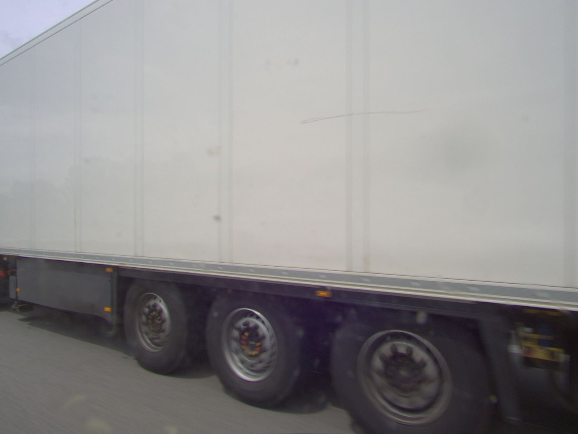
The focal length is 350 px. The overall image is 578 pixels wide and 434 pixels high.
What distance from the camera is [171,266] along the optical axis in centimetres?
339

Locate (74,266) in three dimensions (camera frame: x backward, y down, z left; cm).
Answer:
(-456, 60, 271)

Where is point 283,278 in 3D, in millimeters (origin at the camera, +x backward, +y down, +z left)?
(-2711, 448, 40)

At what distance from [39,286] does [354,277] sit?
245 inches

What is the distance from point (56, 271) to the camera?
496 cm

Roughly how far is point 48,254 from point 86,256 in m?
0.95

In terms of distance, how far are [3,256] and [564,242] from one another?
25.5 ft

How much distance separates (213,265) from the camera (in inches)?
123

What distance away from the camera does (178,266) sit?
3349mm

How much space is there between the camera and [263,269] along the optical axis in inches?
112

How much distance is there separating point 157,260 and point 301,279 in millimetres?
1666

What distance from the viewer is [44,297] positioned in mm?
5349

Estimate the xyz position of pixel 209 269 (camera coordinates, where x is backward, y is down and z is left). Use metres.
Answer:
(-3.14, 0.44, 0.70)

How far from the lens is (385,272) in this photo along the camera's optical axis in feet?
7.35

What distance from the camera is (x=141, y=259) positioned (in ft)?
12.2

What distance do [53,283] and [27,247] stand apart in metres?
0.77

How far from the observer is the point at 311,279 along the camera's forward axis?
2538mm
